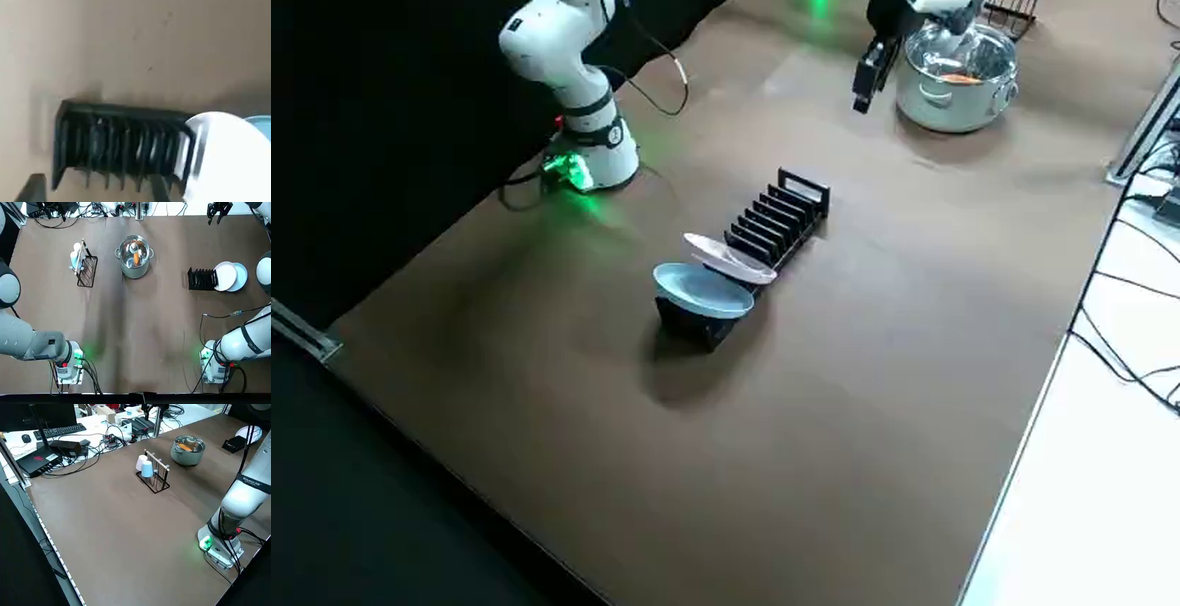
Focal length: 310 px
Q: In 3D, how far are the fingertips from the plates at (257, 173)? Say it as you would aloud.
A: Thirty-seven centimetres.
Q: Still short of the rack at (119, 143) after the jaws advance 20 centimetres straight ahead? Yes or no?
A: Yes.
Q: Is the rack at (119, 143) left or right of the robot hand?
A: Right.
